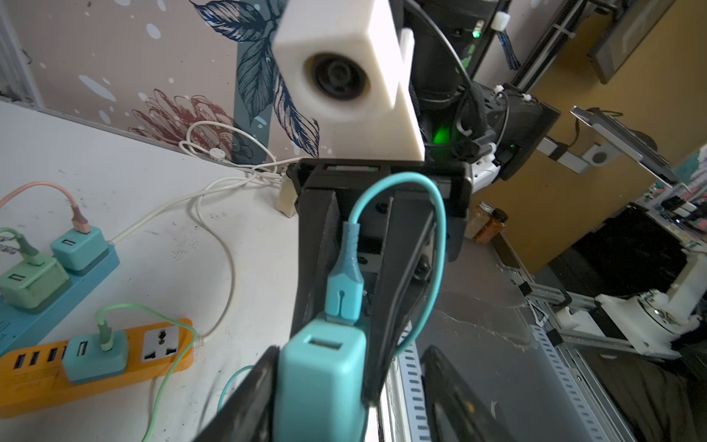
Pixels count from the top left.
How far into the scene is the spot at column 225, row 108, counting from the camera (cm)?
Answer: Its depth is about 58cm.
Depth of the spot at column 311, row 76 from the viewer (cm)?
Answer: Maybe 8cm.
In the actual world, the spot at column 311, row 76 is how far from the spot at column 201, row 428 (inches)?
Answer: Best guess: 14in.
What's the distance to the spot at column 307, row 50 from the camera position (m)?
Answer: Looks like 0.07m.
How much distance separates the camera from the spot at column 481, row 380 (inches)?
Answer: Close to 18in.
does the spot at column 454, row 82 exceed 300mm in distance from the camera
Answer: nope
